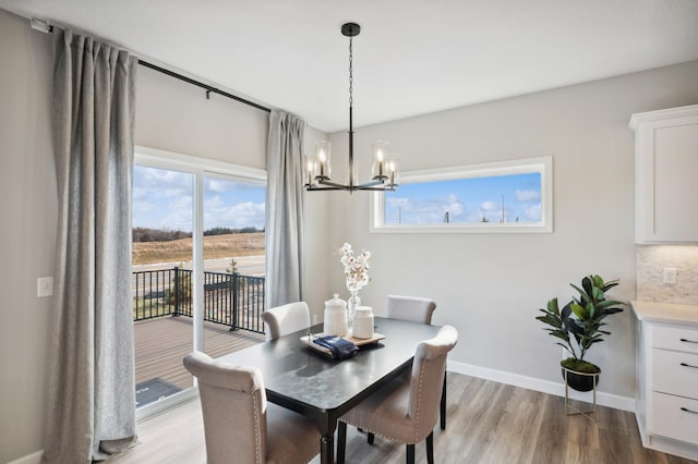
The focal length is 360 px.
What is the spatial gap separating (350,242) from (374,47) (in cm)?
252

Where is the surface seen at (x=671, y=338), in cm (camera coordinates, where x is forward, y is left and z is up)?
(237, -214, -71)

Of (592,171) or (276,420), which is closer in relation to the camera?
(276,420)

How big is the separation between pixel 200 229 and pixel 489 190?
293 centimetres

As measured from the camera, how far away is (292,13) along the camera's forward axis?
7.15ft

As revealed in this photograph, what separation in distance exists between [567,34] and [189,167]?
10.1ft

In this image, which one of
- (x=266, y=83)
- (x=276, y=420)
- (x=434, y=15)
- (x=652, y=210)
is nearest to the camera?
(x=276, y=420)

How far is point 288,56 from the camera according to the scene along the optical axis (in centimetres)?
272

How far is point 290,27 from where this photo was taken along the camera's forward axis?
92.0 inches

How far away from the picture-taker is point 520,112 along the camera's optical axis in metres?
3.45

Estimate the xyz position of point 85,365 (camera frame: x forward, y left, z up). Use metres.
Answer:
(2.26, 1.67, -0.85)

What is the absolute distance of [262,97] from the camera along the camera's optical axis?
3.57m

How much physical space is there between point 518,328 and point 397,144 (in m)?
2.37

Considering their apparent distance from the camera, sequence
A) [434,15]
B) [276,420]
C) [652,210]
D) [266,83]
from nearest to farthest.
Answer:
[276,420], [434,15], [652,210], [266,83]

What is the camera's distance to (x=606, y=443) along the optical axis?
2525 millimetres

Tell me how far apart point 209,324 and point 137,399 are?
80cm

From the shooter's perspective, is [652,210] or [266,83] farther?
[266,83]

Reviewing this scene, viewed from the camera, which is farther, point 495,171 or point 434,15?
point 495,171

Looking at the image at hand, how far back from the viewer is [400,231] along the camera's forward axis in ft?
13.6

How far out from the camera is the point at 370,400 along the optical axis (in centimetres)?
215

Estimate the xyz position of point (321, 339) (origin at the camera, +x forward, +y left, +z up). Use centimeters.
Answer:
(226, 18, -68)

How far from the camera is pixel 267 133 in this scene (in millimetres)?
3836

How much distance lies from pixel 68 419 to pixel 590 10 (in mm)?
4090
